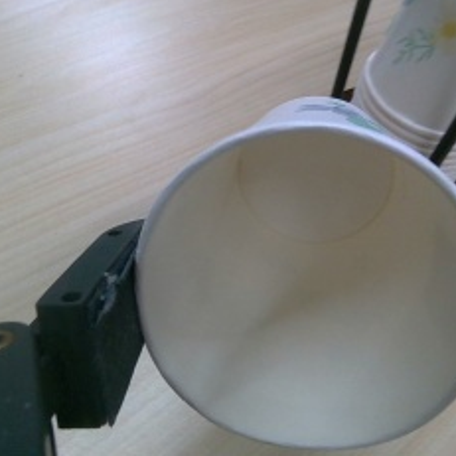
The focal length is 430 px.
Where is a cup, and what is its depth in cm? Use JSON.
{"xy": [316, 263], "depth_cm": 11.7}
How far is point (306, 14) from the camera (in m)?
0.342
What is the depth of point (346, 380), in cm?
8.7
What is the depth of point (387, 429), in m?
0.078
